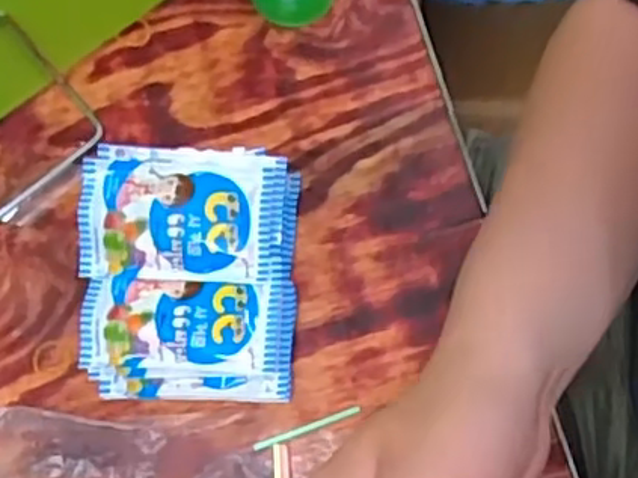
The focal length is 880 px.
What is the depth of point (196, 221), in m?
0.47
